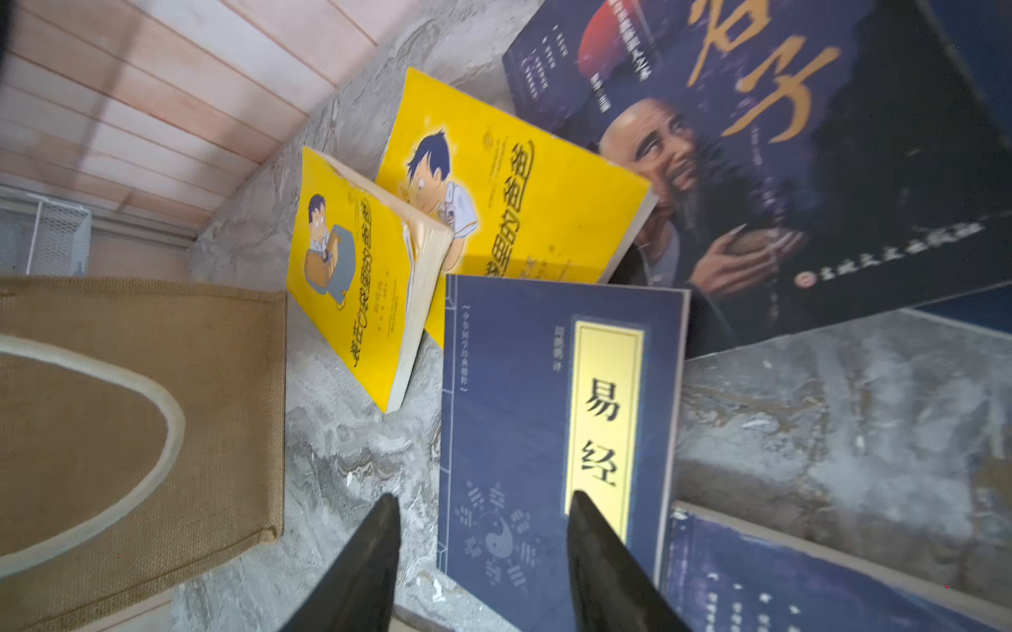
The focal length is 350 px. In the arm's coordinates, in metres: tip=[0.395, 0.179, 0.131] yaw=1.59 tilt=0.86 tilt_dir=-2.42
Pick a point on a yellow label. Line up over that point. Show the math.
Yellow label: at (604, 427)
Spot straight below the gripper: (602, 454)
Offset right in the image ≈ 0.002 m
Offset up in the image ≈ 0.012 m
Image right, in the arm's axes = (cos(yaw), sin(yaw)) = (cos(1.59), sin(1.59)) = (-0.019, 1.000)
Image up, in the arm's axes = (-sin(yaw), cos(yaw)) = (-1.000, -0.019)
Move = offset right × image right + offset up × image up = 0.002 × (-0.019, 1.000) + 0.012 × (-1.000, -0.019) = (-0.012, 0.002) m
Target = tip + move = (0.395, 0.179) + (-0.012, 0.002) = (0.383, 0.181) m
Distance to move = √((-0.012)² + 0.002²) = 0.012 m
Lined up to begin with (within 0.02 m)? 0.012 < 0.02, so yes
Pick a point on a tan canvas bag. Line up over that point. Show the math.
Tan canvas bag: at (137, 410)
Spot straight below the gripper: (602, 454)
Offset right in the image ≈ -0.361 m
Offset up in the image ≈ 0.001 m
Image right, in the arm's axes = (cos(yaw), sin(yaw)) = (cos(1.59), sin(1.59)) = (-0.019, 1.000)
Image up, in the arm's axes = (-sin(yaw), cos(yaw)) = (-1.000, -0.019)
Move = offset right × image right + offset up × image up = -0.361 × (-0.019, 1.000) + 0.001 × (-1.000, -0.019) = (0.006, -0.361) m
Target = tip + move = (0.395, 0.179) + (0.006, -0.361) = (0.401, -0.182) m
Distance to move = √(0.006² + (-0.361)²) = 0.361 m
Lined up to begin with (within 0.02 m)? 0.361 ≥ 0.02, so no
